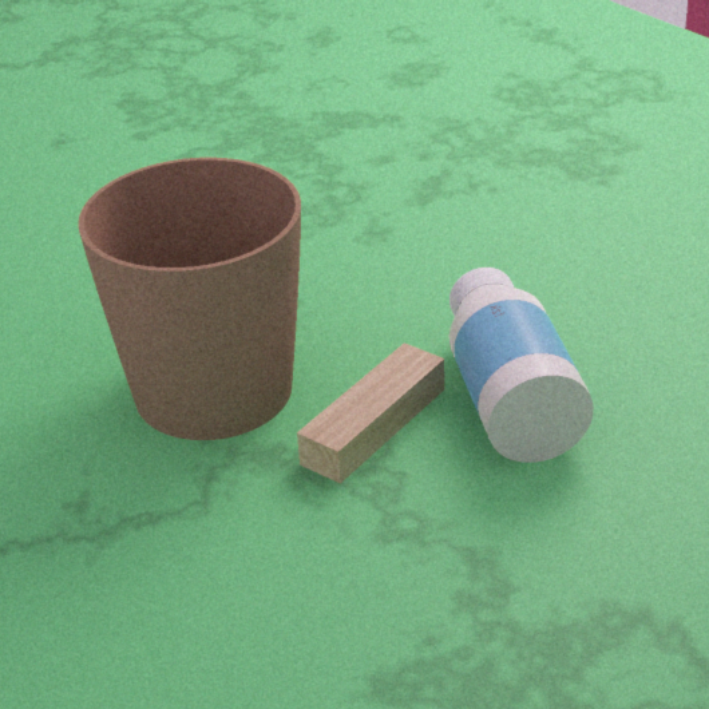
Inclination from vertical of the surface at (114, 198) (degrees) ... 5
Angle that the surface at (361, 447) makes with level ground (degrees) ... 90
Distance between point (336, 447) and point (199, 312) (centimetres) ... 7.8
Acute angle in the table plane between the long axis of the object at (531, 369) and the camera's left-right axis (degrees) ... 79
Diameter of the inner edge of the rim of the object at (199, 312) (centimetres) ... 8.7
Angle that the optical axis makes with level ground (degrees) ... 36
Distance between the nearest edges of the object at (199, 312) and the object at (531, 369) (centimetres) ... 6.7
